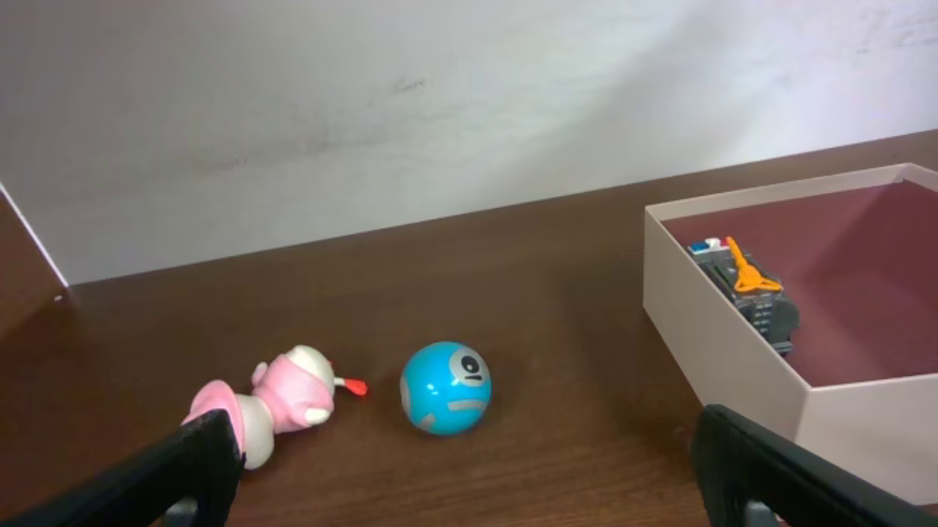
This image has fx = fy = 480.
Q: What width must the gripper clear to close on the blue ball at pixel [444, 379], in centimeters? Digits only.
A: 5.6
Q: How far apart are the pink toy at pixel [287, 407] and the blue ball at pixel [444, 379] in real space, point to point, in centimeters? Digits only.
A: 11.5
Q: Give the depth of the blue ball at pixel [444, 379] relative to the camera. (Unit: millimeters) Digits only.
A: 288
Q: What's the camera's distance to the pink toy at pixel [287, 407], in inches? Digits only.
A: 12.6
